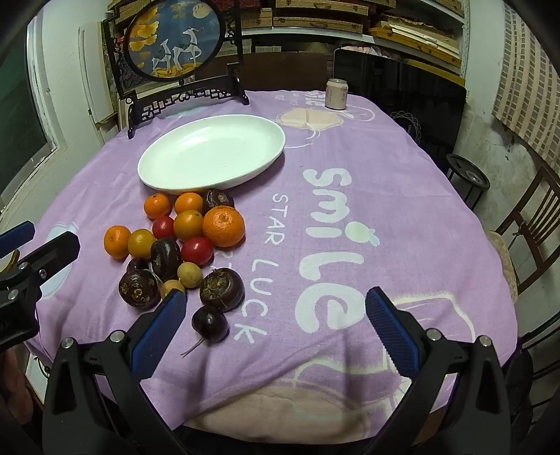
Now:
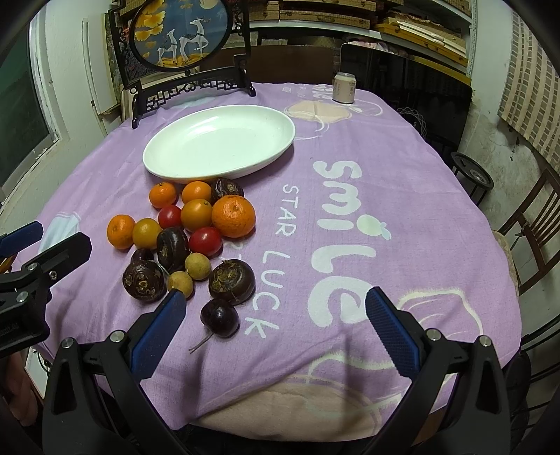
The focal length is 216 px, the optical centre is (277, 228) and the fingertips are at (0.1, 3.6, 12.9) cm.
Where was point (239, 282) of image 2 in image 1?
[228, 289]
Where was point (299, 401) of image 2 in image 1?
[286, 404]
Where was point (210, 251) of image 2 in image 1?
[202, 260]
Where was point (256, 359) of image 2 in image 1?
[245, 363]
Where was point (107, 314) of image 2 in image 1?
[105, 320]
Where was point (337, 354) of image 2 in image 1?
[323, 359]
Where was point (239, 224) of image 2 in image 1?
[228, 234]
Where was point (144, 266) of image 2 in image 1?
[139, 275]
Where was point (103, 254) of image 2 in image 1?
[100, 263]
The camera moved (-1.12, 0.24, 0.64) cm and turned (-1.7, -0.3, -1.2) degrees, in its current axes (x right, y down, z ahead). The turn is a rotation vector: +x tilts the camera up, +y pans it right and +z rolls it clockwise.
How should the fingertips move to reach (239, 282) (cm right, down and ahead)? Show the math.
In image 1: (228, 289)
Lens distortion: too large to triangulate
Estimated depth ≈ 16.9 cm
Right of the camera = (x − centre x) × depth / focal length = (239 − 277) × 16.9 / 216 = -3.0 cm
Down from the camera = (y − centre y) × depth / focal length = (282 − 228) × 16.9 / 216 = 4.2 cm
Offset = (right, down, depth) − fingertips = (-3.0, 4.2, 16.9) − (0.1, 3.6, 12.9) = (-3.1, 0.6, 4.0) cm
Would the fingertips close on that exact spot? no
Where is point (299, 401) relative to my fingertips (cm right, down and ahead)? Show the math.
In image 1: (286, 404)
Lens distortion: too large to triangulate
Estimated depth ≈ 11.8 cm
Right of the camera ≈ 1.6 cm
Down from the camera ≈ 12.5 cm
Offset = (right, down, depth) − fingertips = (1.6, 12.5, 11.8) − (0.1, 3.6, 12.9) = (1.5, 8.9, -1.1) cm
Would the fingertips close on that exact spot? no
